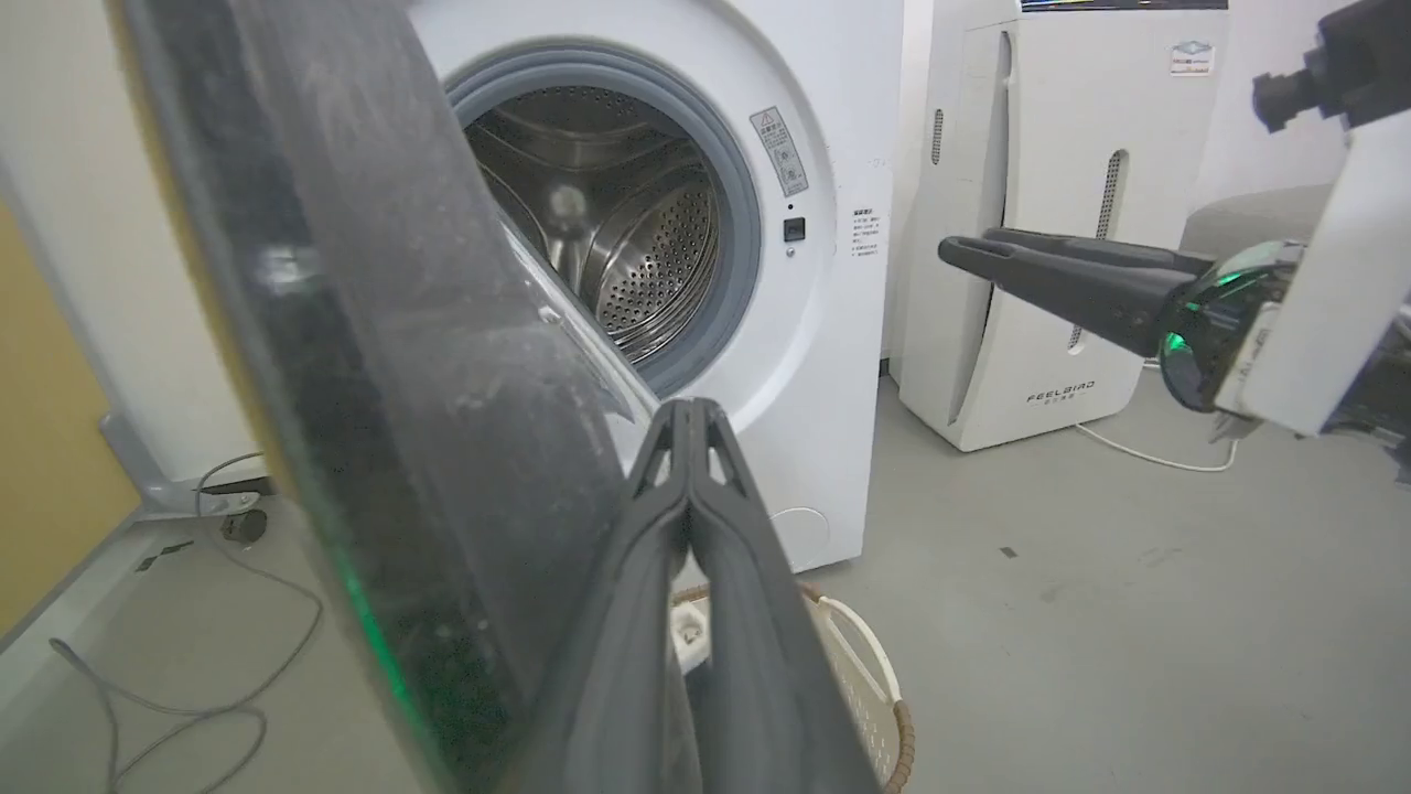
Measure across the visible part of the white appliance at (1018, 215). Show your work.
True size ≈ 41.9 cm
Opposite edges: (916, 201), (1179, 237)
Size in pixels = √((1179 - 916)² + (237 - 201)²) = 265 px
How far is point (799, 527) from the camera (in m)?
0.69
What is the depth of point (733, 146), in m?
0.48
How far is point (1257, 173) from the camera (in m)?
1.13
